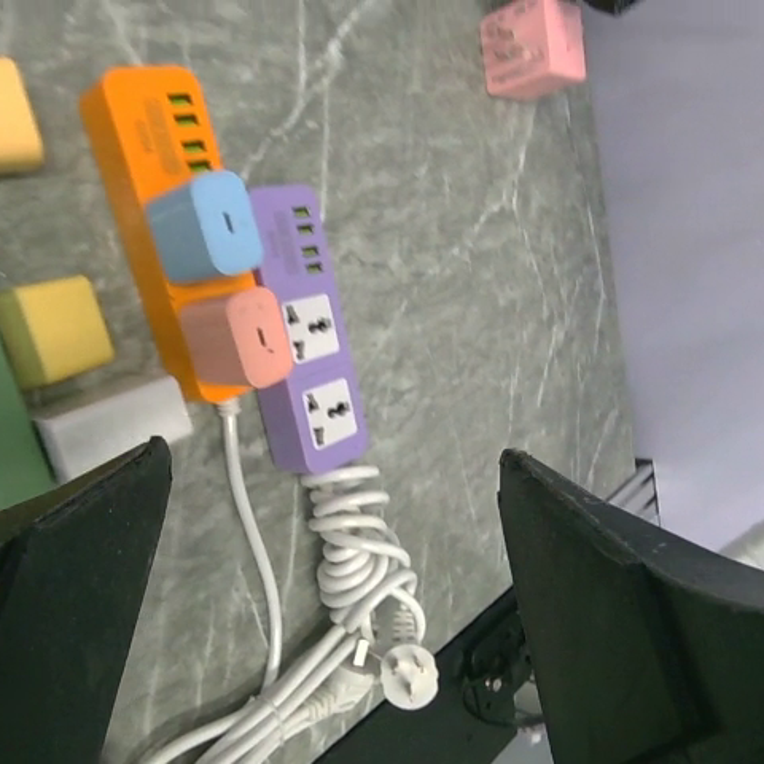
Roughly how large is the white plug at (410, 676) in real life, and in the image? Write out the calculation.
Physical span ~ 3.3 cm
Edge pixels: (381, 676), (438, 676)
Apparent span = 438 - 381 = 57 px
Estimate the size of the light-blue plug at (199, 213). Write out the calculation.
Physical span ~ 3.9 cm
Edge pixels: (190, 180), (217, 275)
Apparent span = sqrt((217 - 190)**2 + (275 - 180)**2) = 99 px
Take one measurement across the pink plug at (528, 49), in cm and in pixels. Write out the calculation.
Physical span ~ 8.1 cm
Edge pixels: (482, 54), (583, 44)
Apparent span = sqrt((583 - 482)**2 + (54 - 44)**2) = 101 px
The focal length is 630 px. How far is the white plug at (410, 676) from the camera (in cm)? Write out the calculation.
Distance = focal length * physical span / apparent span = 630 * 3.3 / 57 = 36.5 cm
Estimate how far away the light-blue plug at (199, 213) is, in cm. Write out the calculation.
Distance = focal length * physical span / apparent span = 630 * 3.9 / 99 = 24.8 cm
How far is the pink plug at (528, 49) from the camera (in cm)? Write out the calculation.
Distance = focal length * physical span / apparent span = 630 * 8.1 / 101 = 50.5 cm
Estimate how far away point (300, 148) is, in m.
0.380
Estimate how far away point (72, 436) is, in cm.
23.6
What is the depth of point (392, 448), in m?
0.438
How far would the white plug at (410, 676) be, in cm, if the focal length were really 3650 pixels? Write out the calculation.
Distance = focal length * physical span / apparent span = 3650 * 3.3 / 57 = 211.3 cm
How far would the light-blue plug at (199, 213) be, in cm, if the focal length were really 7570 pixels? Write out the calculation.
Distance = focal length * physical span / apparent span = 7570 * 3.9 / 99 = 298.2 cm
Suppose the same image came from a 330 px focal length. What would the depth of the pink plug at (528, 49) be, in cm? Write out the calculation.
Distance = focal length * physical span / apparent span = 330 * 8.1 / 101 = 26.5 cm
